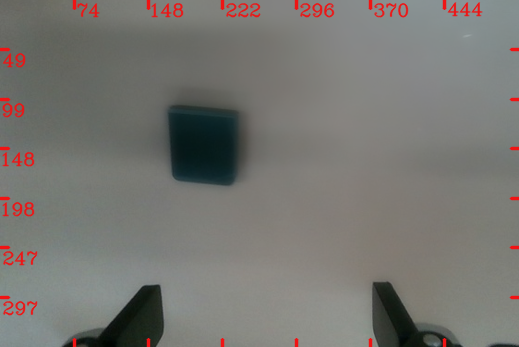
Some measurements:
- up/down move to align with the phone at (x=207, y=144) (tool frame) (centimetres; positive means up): 5
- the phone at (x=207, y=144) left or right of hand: left
